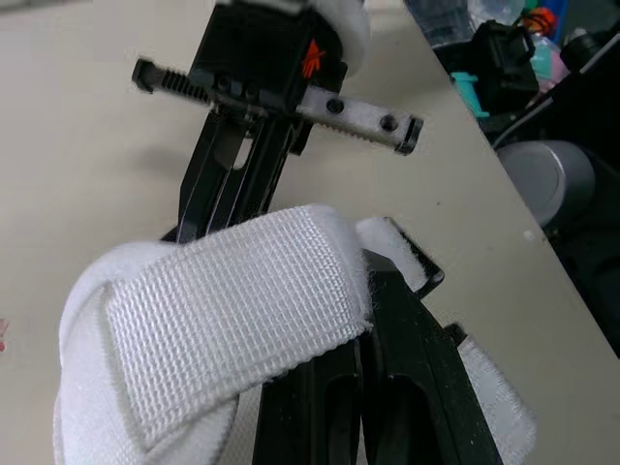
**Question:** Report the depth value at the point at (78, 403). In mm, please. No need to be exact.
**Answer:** 61 mm.

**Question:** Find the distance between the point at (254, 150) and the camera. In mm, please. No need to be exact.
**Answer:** 130 mm.

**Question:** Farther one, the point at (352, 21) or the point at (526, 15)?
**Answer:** The point at (526, 15).

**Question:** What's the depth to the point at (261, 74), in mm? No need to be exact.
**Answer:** 119 mm.

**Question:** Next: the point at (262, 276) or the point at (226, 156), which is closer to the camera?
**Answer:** The point at (262, 276).

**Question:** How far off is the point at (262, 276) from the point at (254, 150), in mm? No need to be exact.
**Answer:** 78 mm.

